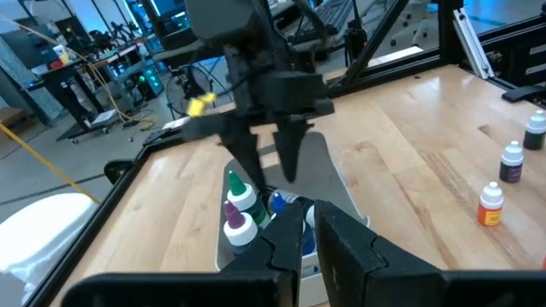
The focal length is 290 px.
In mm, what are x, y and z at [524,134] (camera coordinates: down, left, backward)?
(-23, -313, -350)

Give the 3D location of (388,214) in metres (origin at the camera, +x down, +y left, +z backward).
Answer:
(0.073, -0.137, -0.337)

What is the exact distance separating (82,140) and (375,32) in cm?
449.8

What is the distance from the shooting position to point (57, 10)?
423.4 cm

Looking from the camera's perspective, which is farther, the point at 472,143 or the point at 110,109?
the point at 110,109

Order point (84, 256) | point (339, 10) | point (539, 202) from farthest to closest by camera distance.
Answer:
point (339, 10)
point (84, 256)
point (539, 202)

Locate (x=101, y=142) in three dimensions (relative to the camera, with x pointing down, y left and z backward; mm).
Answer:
(-135, 2172, -3685)

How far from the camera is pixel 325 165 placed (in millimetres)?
396

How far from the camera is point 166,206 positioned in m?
0.51

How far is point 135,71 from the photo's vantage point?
4.53 m

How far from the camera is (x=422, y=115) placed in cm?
48.5

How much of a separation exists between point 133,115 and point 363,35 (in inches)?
167.61

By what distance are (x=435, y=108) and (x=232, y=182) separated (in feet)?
1.30

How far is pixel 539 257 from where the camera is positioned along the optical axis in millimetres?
246

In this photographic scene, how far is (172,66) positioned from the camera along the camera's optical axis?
4.007 ft

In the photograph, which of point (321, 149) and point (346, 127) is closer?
point (321, 149)

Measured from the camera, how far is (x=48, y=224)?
3.526ft

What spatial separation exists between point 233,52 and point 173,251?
28.3 cm

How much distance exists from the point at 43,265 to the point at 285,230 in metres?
1.25

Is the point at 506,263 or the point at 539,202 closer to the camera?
the point at 506,263

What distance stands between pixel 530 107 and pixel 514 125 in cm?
5.2

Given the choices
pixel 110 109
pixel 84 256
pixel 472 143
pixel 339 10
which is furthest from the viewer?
pixel 110 109

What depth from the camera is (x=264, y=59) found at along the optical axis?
0.30 metres
